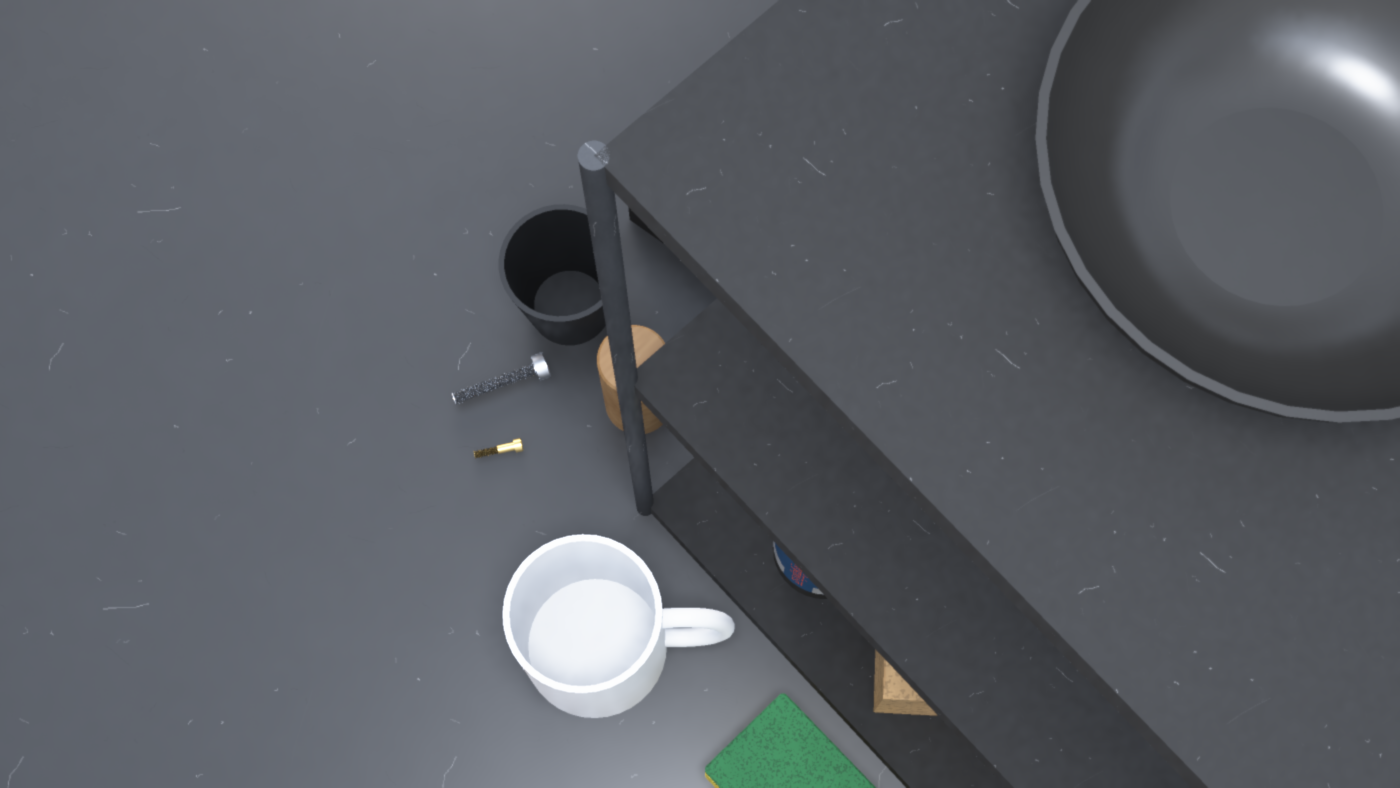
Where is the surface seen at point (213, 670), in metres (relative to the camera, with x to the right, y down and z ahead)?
(-0.268, 0.152, 1.052)

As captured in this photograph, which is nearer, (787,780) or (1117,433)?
(1117,433)

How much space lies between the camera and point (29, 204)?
112.8 cm

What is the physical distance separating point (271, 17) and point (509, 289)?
26.6 cm

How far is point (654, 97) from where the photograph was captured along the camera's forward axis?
1.145 meters

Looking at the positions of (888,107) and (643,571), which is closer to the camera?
(888,107)

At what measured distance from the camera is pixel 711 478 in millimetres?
1065

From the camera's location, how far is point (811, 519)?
81.1 centimetres

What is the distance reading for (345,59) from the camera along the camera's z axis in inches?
45.40

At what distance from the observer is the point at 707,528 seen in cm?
105.8

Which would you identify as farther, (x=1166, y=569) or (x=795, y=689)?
(x=795, y=689)

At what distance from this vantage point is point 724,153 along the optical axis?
1.952 feet

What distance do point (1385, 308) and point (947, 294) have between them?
0.429 feet

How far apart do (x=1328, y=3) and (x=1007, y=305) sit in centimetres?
13.6

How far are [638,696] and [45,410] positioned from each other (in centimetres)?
38.0

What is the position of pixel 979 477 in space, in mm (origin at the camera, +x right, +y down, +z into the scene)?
(83, 25, 566)

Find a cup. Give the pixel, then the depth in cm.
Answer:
(554, 273), 110.9 cm

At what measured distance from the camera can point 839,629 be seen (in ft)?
3.418
